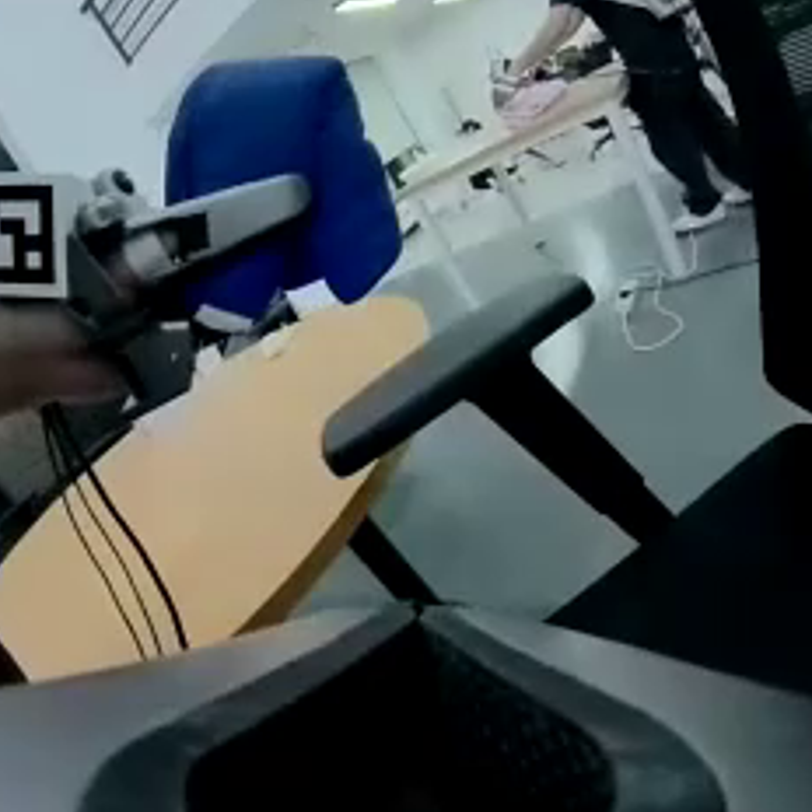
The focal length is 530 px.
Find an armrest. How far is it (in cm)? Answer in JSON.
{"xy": [519, 320], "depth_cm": 39.2}
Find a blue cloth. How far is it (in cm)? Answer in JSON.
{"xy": [250, 120], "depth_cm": 26.3}
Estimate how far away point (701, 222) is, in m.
2.131
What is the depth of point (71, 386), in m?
0.266
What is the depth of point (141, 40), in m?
4.004
